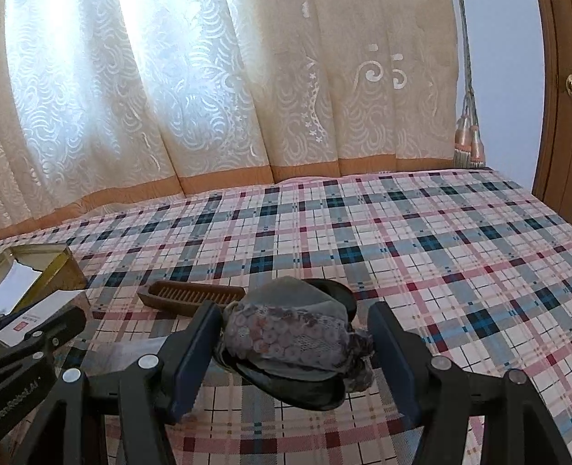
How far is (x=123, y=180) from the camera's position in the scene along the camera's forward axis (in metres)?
0.409

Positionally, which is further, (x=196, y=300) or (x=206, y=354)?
(x=196, y=300)

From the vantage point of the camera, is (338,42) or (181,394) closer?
(181,394)

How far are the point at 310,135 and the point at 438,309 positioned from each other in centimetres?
29.1

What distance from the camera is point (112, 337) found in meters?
0.198

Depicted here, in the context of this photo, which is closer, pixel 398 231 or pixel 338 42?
pixel 398 231

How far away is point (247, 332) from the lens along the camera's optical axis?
3.49 inches

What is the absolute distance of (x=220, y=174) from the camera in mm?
417

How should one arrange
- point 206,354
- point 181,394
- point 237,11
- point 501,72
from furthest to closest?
point 501,72 → point 237,11 → point 206,354 → point 181,394

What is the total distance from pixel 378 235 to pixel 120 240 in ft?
1.081

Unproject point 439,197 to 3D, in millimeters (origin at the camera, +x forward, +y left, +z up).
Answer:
(329, -201, 46)

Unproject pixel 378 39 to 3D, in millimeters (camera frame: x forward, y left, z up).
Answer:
(294, -120, 255)

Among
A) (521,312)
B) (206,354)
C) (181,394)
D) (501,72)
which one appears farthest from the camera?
(501,72)

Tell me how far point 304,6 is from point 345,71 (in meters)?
0.106

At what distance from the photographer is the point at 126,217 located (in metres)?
0.401

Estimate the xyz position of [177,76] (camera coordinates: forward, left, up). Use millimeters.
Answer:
(319, 149, 211)

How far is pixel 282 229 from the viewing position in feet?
1.020

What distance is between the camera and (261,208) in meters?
0.358

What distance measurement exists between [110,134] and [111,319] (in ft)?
0.970

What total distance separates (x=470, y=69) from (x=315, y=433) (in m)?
0.552

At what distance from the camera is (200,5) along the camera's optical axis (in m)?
0.260

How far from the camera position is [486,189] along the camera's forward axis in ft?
1.097

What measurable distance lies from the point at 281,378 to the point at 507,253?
264 mm
